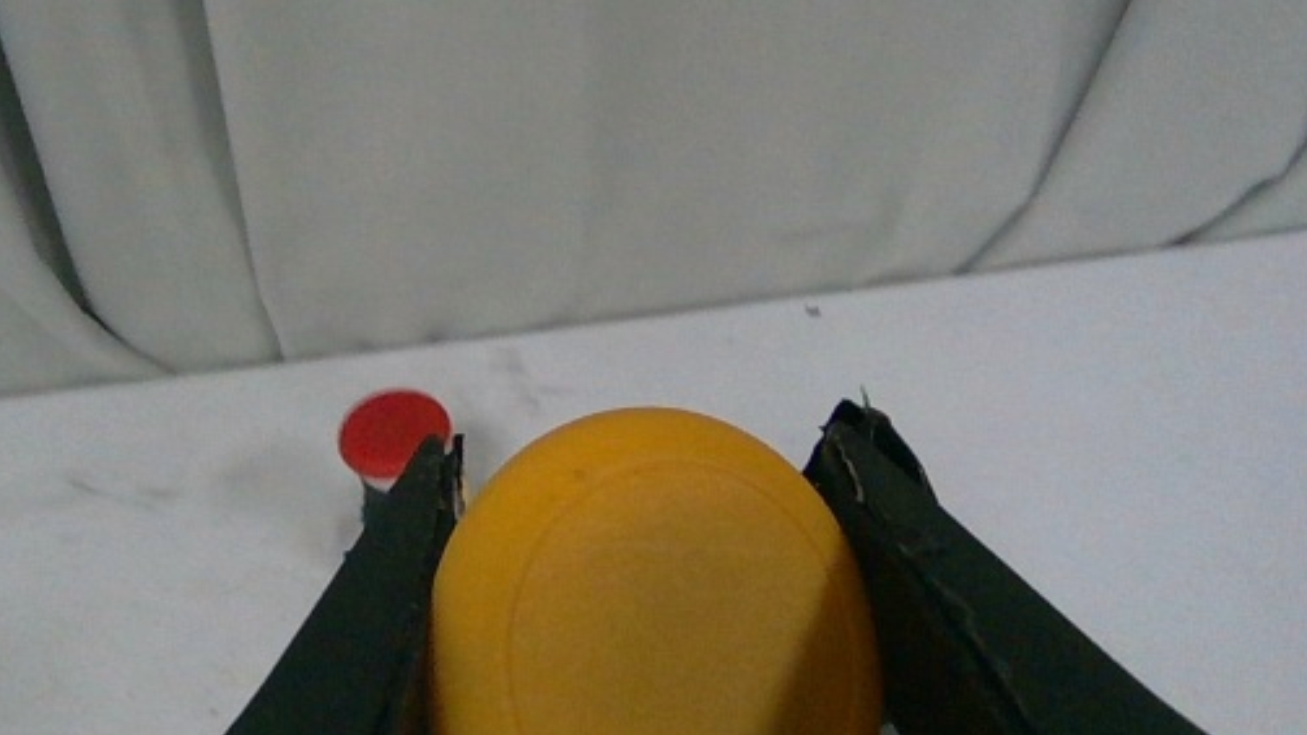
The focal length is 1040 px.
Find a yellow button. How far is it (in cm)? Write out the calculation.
Position in the image: (656, 658)
Edges: (432, 619), (869, 619)
Size in pixels = 869 - 432 = 437 px
Real size ≈ 3.3 cm
Depth = focal length · real size / size in pixels = 1040 · 3.3 / 437 = 7.9 cm
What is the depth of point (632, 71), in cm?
38.4
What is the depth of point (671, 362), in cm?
47.1
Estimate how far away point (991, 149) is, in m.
0.44
